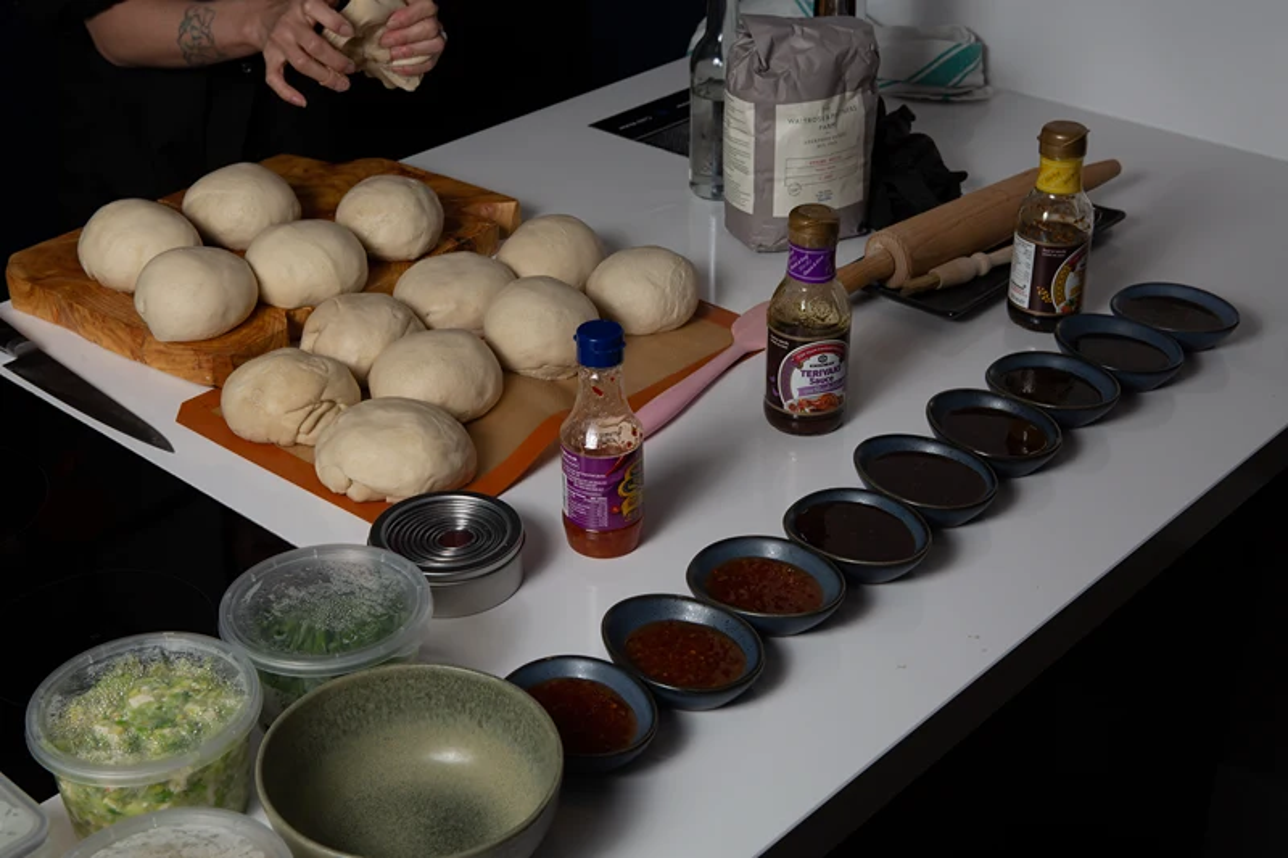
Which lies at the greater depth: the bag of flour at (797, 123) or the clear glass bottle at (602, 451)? the bag of flour
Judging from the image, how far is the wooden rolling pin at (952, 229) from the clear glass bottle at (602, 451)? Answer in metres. around 0.50 meters
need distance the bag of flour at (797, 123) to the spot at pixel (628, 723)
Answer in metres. around 0.69 meters
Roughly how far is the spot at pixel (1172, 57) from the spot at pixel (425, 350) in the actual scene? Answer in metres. around 0.94 meters
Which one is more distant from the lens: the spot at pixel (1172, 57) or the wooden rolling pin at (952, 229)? the spot at pixel (1172, 57)
